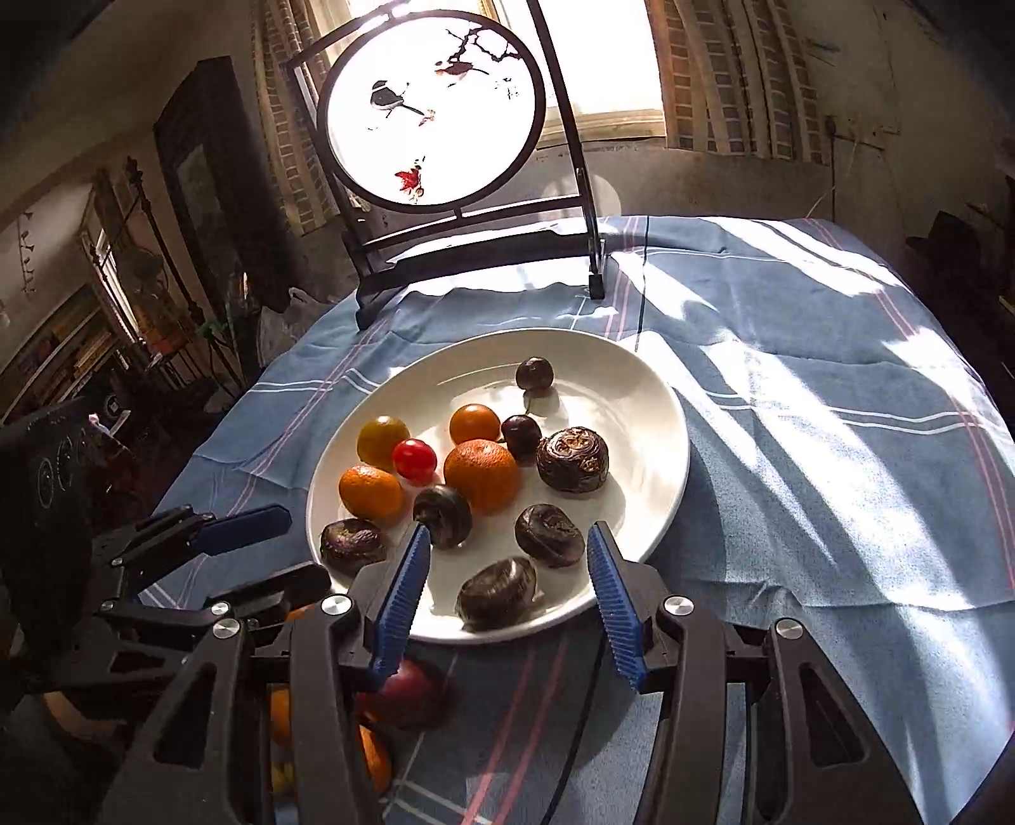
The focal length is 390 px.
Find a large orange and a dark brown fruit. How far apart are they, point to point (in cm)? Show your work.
Large orange: at (481, 468), depth ≈ 22.3 cm
Dark brown fruit: at (572, 459), depth ≈ 21.9 cm
Offset in the image plane ≈ 5.2 cm
Depth offset = 22.3 - 21.9 = 0.4 cm
Distance = √(offset in the image plane² + depth offset²) = √(5.2² + 0.4²) = 5.2 cm
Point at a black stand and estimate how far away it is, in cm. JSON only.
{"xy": [382, 279], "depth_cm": 55.4}
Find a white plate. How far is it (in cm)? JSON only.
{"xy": [608, 391], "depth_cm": 28.3}
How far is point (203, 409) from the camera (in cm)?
215.5
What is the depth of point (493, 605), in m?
0.164
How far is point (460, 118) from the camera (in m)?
0.370
